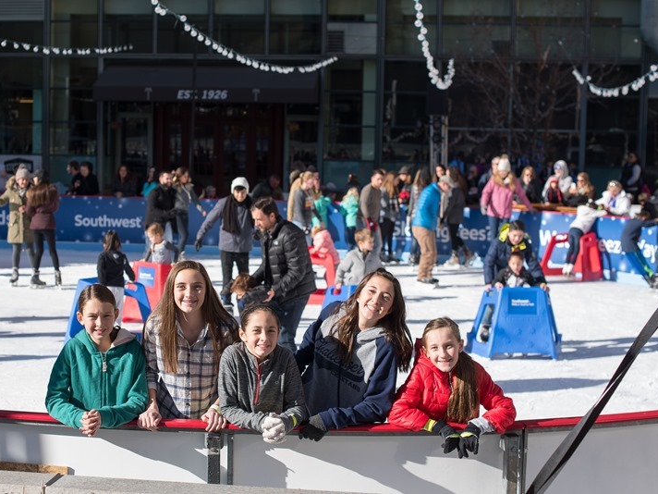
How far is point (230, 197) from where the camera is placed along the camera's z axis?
11806 millimetres

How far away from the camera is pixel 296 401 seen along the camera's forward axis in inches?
175

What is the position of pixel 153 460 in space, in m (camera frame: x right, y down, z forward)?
(-0.69, 0.84, 4.25)

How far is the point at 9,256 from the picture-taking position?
56.0 feet

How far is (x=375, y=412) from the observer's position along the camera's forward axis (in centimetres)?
445

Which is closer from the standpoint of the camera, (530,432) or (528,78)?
(530,432)

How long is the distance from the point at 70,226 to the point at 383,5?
10613 millimetres

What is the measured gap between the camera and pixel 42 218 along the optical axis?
13.1 m

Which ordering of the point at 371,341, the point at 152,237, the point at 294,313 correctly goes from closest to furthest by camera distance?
the point at 371,341 < the point at 294,313 < the point at 152,237

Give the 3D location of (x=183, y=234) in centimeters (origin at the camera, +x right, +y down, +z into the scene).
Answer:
(-214, -18, 1598)

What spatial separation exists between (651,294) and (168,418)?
1050 cm

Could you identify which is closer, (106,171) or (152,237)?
(152,237)

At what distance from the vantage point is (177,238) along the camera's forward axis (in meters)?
18.6

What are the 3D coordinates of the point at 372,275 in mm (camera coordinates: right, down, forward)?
(199, 128, 4915)

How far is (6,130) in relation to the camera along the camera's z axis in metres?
27.3

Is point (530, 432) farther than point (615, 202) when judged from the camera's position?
No

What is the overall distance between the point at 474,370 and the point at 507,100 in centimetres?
2109

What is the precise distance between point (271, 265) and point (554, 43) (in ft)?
62.9

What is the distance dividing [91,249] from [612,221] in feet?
28.7

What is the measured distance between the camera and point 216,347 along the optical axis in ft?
15.5

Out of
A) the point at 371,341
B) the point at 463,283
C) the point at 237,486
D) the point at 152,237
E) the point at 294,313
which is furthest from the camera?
the point at 463,283

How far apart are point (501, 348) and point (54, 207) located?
6.24 metres

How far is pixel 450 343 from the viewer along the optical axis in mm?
4491
